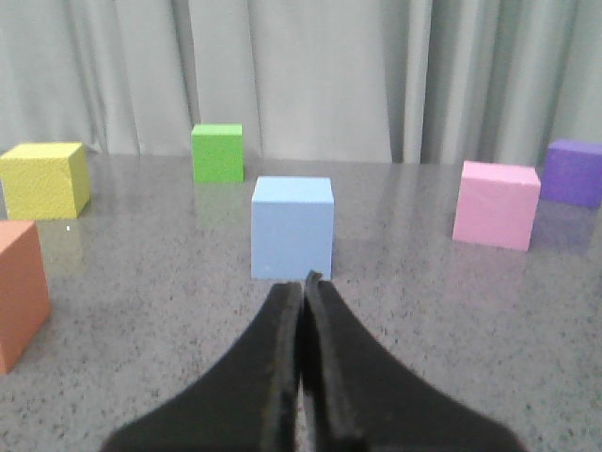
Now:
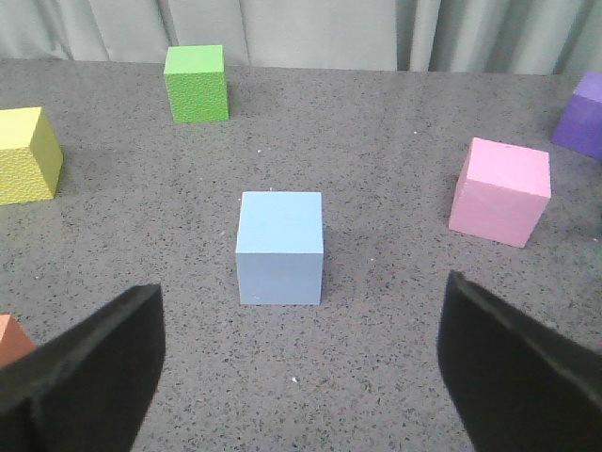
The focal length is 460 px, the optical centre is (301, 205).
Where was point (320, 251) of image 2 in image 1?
[331, 202]
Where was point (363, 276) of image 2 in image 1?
[373, 265]
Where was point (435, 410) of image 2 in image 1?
[458, 347]
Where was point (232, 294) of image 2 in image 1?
[243, 272]
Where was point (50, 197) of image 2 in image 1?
[74, 216]
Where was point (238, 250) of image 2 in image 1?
[254, 200]
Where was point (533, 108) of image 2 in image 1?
hidden
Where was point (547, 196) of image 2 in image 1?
[538, 186]
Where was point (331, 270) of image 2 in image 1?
[341, 260]
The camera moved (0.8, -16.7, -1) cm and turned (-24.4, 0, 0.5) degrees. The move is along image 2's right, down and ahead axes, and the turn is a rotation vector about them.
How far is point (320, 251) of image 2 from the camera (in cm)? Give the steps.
Same point in image 1: (331, 202)
Lens distortion: small
Without the rotation = (331, 202) rotated by (24.4, 0, -0.5) degrees = (333, -8)
Disparity in y = -8 - 251 = -259 px
Pixels from centre = -8 - 205 = -213 px
Depth = (focal length * move down - pixels from centre * move ahead) / disparity = (460 * (-16.7) - (-213) * (-1)) / (-259) = (-7682 - 213) / (-259) = -7895 / (-259) = 30.5 cm
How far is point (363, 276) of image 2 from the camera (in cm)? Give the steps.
Same point in image 1: (373, 265)
Lens distortion: small
Without the rotation = (373, 265) rotated by (24.4, 0, -0.5) degrees = (375, 64)
Disparity in y = 64 - 276 = -212 px
Pixels from centre = 64 - 205 = -141 px
Depth = (focal length * move down - pixels from centre * move ahead) / disparity = (460 * (-16.7) - (-141) * (-1)) / (-212) = (-7682 - 141) / (-212) = -7823 / (-212) = 36.9 cm
